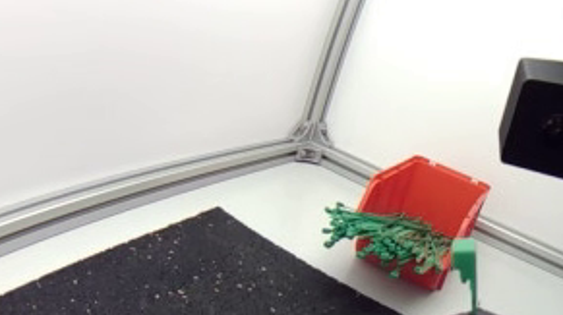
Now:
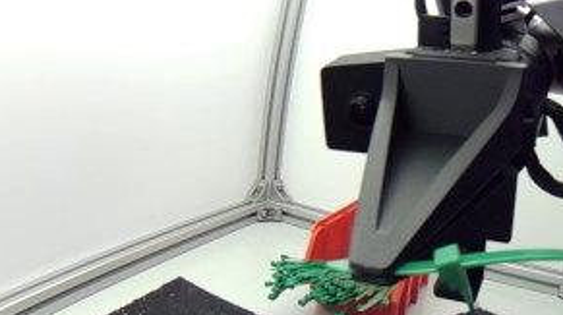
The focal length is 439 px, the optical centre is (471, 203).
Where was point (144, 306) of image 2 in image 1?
[179, 233]
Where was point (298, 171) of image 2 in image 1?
[344, 117]
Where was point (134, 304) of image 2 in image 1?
[169, 229]
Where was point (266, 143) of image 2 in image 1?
[318, 85]
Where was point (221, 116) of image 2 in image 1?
[281, 50]
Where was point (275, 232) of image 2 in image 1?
[312, 175]
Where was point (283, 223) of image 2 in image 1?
[320, 166]
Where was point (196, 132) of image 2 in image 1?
[253, 61]
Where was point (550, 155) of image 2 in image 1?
out of view
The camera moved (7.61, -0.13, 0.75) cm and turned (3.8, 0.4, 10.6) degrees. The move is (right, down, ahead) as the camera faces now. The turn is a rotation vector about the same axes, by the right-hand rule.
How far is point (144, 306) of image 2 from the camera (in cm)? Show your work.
In image 1: (179, 233)
Lens distortion: too large to triangulate
Estimated depth ≈ 44.7 cm
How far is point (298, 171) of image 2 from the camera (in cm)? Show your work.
In image 1: (344, 117)
Lens distortion: too large to triangulate
Estimated depth ≈ 89.9 cm
